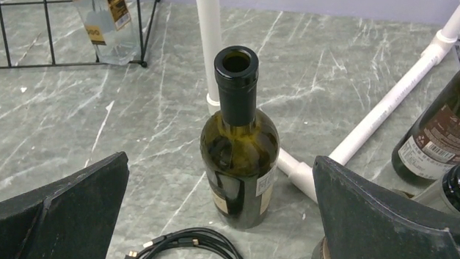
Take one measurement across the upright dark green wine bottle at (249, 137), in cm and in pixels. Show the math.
True size ≈ 7.0 cm
Endpoints: (200, 137), (278, 137)
Size in pixels = 278 − 200 = 78 px
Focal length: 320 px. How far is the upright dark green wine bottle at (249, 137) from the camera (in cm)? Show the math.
Depth = focal length × true size ÷ size in pixels = 320 × 7.0 ÷ 78 = 28.7 cm
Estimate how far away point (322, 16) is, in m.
0.653
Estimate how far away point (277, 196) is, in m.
0.456
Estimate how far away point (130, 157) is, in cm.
49.8
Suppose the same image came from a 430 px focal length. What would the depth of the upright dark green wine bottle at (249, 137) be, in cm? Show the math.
Depth = focal length × true size ÷ size in pixels = 430 × 7.0 ÷ 78 = 38.6 cm
